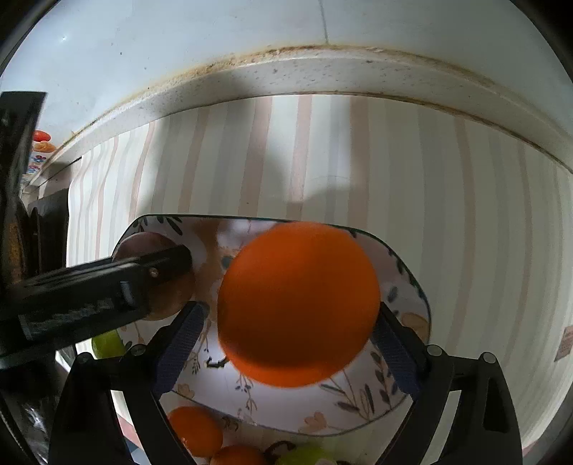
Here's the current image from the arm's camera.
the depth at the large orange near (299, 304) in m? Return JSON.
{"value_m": 0.081}
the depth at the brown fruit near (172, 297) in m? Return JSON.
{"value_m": 0.131}
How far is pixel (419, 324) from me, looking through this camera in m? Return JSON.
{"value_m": 0.112}
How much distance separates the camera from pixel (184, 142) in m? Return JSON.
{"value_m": 0.186}
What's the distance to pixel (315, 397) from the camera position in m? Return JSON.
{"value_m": 0.140}
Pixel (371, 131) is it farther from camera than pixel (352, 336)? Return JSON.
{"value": true}
